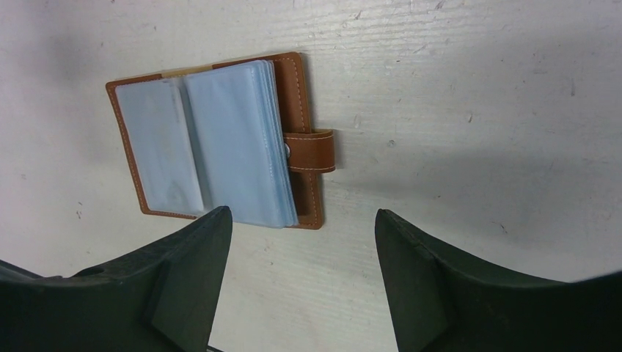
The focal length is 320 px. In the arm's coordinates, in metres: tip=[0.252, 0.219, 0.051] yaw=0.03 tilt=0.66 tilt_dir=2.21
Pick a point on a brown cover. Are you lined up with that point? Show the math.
Brown cover: at (309, 143)
Going straight down, the gripper lands at: (333, 183)
Offset right in the picture ≈ -0.008 m
Offset up in the picture ≈ 0.026 m
Picture right, in the arm's axes = (cos(yaw), sin(yaw)) = (cos(0.03), sin(0.03)) = (1.000, 0.030)
Picture up, in the arm's axes = (-sin(yaw), cos(yaw)) = (-0.030, 1.000)
Move = offset right · picture right + offset up · picture up = -0.008 · (1.000, 0.030) + 0.026 · (-0.030, 1.000) = (-0.009, 0.026) m
New position = tip + move = (0.252, 0.219) + (-0.009, 0.026) = (0.243, 0.245) m
Distance to move = √((-0.009)² + 0.026²) = 0.028 m
Lined up (within 0.02 m)? 0.028 ≥ 0.02, so no
